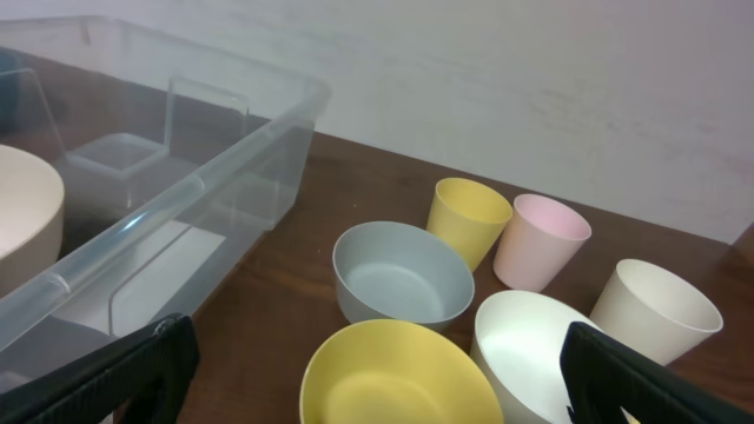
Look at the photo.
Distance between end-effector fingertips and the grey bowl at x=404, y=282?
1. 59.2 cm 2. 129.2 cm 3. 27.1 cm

3

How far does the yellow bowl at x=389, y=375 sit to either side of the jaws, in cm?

1.0 cm right

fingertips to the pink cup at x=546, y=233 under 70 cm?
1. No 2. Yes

2

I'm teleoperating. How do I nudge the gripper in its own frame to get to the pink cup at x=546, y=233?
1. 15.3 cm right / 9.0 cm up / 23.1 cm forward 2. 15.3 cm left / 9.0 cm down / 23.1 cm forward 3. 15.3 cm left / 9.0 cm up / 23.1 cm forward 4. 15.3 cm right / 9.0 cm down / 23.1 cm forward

4

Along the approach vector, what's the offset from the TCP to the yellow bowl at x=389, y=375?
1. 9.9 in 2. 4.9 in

2

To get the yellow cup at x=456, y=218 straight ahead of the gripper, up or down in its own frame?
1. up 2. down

2

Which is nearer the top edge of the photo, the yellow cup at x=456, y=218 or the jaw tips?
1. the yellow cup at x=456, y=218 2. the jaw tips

1

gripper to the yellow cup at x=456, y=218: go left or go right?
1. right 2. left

1

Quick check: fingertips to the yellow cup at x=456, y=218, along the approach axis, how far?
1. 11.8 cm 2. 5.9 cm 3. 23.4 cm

3

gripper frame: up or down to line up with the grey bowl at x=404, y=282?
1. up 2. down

2

